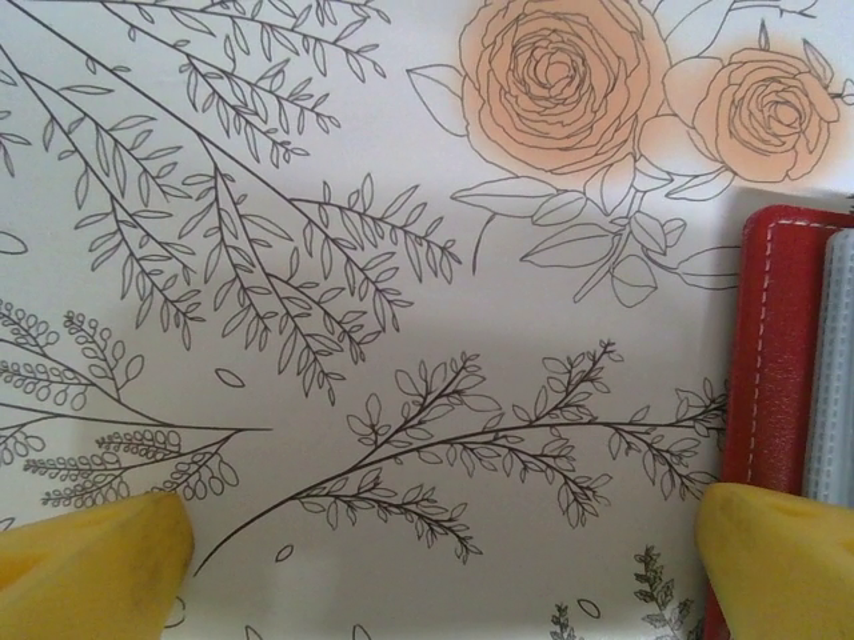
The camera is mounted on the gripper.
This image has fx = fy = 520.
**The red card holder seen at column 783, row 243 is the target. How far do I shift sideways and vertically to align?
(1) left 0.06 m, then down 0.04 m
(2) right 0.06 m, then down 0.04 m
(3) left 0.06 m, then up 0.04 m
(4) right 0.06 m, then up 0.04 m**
4

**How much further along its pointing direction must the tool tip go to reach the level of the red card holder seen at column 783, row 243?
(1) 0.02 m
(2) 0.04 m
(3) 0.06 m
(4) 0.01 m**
1

